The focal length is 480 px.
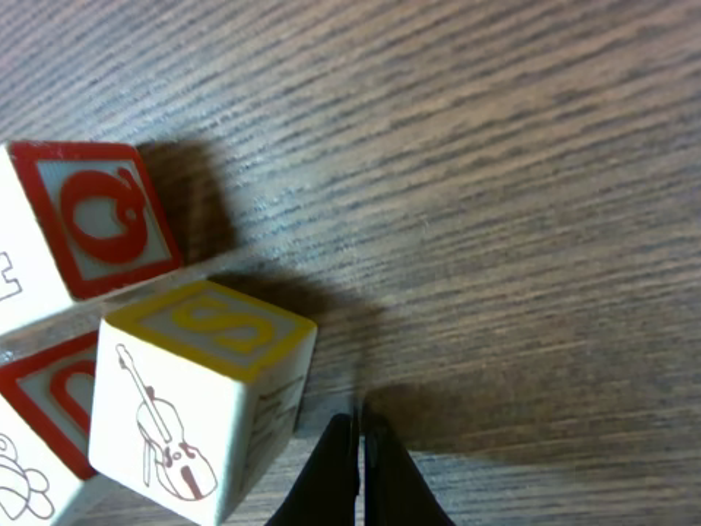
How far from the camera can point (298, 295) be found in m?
0.100

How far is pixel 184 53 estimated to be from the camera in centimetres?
9.6

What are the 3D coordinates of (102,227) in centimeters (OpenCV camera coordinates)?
(-4.6, -0.7, 9.0)

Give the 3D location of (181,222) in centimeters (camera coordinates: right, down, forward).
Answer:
(-3.7, -0.9, 10.5)

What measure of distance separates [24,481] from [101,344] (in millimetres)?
41

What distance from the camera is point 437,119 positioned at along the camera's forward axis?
0.271ft

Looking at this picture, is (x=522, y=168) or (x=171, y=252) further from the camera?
(x=171, y=252)

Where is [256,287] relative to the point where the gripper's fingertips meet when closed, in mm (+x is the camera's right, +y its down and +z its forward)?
(-22, -29, 8)

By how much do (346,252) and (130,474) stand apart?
0.183ft

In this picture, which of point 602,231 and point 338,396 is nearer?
point 602,231

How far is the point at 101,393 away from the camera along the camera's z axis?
82mm

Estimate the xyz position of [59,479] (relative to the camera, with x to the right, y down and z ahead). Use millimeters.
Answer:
(-56, 42, 91)

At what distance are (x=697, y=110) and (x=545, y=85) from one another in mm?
22

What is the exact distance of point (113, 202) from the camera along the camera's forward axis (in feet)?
0.307

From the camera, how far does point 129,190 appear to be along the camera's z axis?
98 millimetres

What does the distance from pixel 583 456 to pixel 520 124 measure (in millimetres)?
62

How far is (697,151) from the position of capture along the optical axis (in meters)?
0.071

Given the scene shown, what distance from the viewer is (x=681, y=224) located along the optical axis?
74 mm

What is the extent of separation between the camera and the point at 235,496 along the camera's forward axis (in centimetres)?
8.3

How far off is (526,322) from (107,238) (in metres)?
0.079

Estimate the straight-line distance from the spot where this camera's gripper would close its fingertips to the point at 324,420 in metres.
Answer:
0.012

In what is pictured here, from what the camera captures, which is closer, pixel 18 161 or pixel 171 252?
pixel 18 161

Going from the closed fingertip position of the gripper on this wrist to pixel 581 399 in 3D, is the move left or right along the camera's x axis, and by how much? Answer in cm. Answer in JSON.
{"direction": "right", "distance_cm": 4.0}

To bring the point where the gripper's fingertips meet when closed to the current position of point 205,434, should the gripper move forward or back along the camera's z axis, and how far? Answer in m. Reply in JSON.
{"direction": "back", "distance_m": 0.018}
